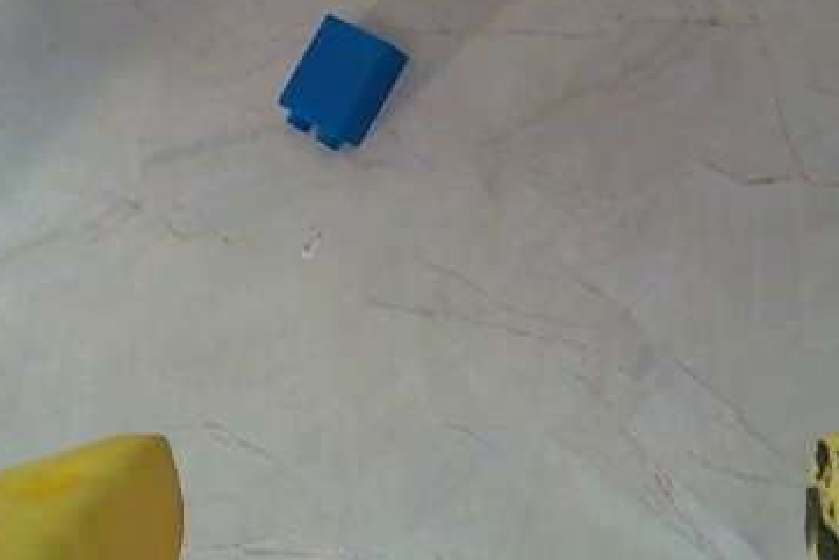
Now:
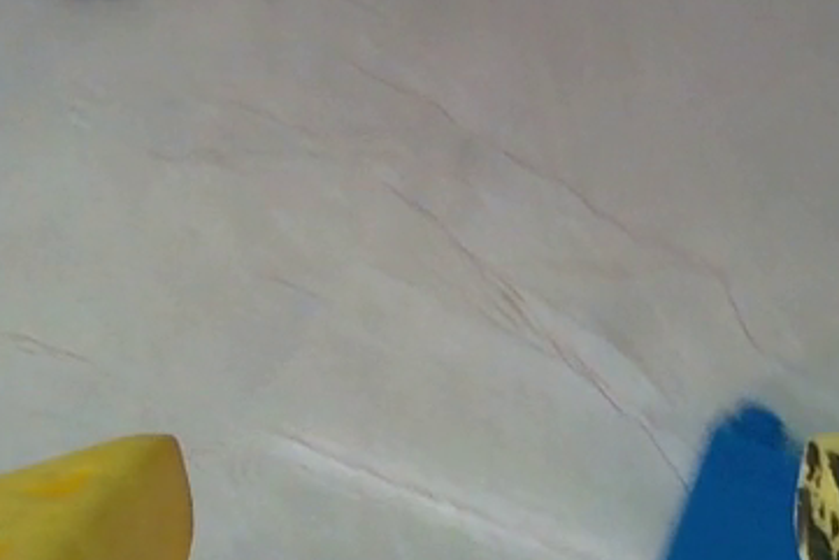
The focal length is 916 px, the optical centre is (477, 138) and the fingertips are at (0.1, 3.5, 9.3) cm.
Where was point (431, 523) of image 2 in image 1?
out of view
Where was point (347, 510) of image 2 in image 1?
out of view
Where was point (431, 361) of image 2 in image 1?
[584, 523]
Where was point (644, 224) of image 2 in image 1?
[789, 446]
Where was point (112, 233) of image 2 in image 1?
[319, 356]
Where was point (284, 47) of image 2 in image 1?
[500, 235]
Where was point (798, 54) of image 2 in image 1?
out of view
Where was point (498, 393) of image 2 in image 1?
out of view
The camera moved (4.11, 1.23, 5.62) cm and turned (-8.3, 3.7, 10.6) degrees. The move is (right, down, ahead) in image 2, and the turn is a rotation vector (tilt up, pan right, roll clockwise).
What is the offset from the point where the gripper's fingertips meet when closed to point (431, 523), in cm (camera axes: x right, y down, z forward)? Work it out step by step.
Match in image 1: out of view, so can't triangulate
Depth ≈ 21.7 cm
Right of the camera = (x − centre x) × depth / focal length = (431 − 477) × 21.7 / 916 = -1.1 cm
Down from the camera = (y − centre y) × depth / focal length = (523 − 138) × 21.7 / 916 = 9.1 cm
Offset = (right, down, depth) − fingertips = (-1.1, 9.1, 21.7) − (0.1, 3.5, 9.3) = (-1.2, 5.6, 12.4) cm
If I closed now, would that point be between the fingertips? no
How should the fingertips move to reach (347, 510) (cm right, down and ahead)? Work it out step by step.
Match in image 1: out of view, so can't triangulate
Depth ≈ 22.6 cm
Right of the camera = (x − centre x) × depth / focal length = (347 − 477) × 22.6 / 916 = -3.2 cm
Down from the camera = (y − centre y) × depth / focal length = (510 − 138) × 22.6 / 916 = 9.2 cm
Offset = (right, down, depth) − fingertips = (-3.2, 9.2, 22.6) − (0.1, 3.5, 9.3) = (-3.3, 5.7, 13.3) cm
If I closed now, would that point be between the fingertips? no
